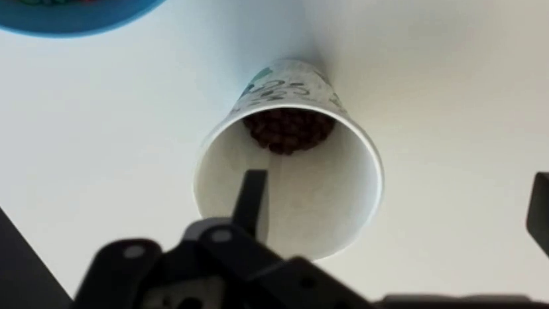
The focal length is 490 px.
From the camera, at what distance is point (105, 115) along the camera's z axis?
0.332 meters

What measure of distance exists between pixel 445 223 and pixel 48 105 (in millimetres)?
295

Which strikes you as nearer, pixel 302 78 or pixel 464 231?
pixel 302 78

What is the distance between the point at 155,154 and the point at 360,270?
0.185 meters

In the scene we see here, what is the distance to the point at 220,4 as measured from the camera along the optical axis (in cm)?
29.6

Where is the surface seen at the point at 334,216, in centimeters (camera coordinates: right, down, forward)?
(3.2, 3.3, 25.8)

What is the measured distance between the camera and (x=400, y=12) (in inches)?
11.64

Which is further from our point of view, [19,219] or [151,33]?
[19,219]

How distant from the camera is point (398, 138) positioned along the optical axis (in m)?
0.336

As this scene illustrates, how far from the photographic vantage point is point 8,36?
1.013 feet

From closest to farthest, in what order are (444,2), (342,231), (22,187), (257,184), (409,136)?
(257,184)
(342,231)
(444,2)
(409,136)
(22,187)

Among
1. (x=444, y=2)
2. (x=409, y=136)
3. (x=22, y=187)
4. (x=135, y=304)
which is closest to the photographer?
(x=135, y=304)

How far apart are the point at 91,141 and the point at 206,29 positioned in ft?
0.372

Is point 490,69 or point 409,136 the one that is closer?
point 490,69

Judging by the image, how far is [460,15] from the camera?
0.968ft

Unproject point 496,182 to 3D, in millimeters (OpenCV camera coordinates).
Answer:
(164, 20, 351)

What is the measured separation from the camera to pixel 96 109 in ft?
1.082

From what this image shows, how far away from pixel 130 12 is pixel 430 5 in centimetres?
17.6

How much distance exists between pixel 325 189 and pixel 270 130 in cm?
6.0

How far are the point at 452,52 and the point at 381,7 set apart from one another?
2.21 inches

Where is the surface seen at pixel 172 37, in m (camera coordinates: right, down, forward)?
(-0.063, -0.073, 0.306)

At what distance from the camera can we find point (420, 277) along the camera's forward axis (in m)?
0.395

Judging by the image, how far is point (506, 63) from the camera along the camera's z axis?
309 millimetres
